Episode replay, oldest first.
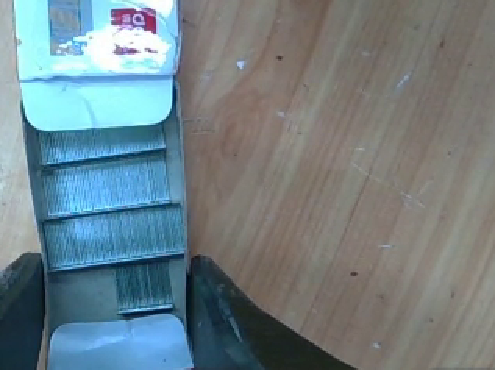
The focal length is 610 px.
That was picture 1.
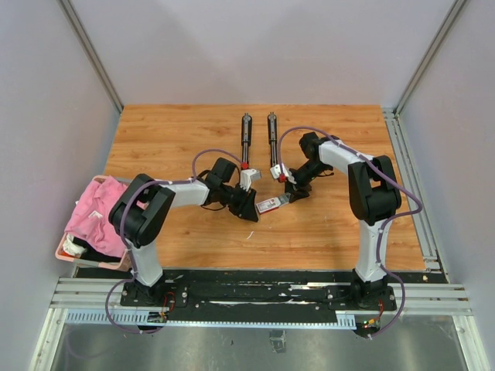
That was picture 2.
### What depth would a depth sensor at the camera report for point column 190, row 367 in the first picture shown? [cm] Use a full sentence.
The distance between the camera and point column 190, row 367 in the first picture shown comes out to 14.7cm.

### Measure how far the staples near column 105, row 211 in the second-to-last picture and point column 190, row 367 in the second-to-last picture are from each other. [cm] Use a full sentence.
Between the staples near column 105, row 211 in the second-to-last picture and point column 190, row 367 in the second-to-last picture, the distance is 4.3cm.

